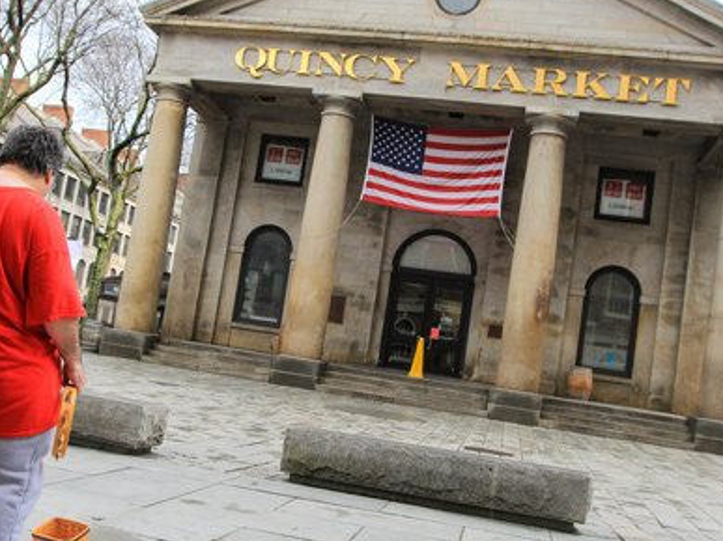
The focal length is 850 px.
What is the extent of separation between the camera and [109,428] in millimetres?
8243

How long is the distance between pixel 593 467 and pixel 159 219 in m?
13.5

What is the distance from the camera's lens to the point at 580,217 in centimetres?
2356

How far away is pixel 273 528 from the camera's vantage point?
5.94 meters

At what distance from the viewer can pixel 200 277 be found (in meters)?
24.6

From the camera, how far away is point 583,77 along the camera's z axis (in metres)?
20.5

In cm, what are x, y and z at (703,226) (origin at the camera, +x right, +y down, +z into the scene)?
(904, -117, 2298)

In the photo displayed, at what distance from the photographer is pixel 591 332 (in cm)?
2346

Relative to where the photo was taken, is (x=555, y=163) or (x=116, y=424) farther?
(x=555, y=163)

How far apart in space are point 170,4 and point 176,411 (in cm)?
1353

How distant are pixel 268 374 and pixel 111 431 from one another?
504 inches

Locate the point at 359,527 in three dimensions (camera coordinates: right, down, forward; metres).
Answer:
(-0.02, 1.94, 6.43)

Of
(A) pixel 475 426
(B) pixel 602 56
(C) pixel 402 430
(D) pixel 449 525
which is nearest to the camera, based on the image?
(D) pixel 449 525

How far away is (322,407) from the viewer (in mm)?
16372

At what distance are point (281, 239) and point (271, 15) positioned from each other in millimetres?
6327

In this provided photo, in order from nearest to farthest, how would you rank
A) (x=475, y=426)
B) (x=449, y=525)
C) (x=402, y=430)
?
(x=449, y=525) → (x=402, y=430) → (x=475, y=426)

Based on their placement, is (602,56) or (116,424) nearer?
(116,424)

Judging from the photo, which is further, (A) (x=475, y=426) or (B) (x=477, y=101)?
(B) (x=477, y=101)

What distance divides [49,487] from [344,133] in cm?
1621

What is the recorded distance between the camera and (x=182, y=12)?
73.3 feet

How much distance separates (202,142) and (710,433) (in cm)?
1559

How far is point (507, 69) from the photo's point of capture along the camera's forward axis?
20.8 metres

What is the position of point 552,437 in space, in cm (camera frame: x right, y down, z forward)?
(378, 333, 1715)
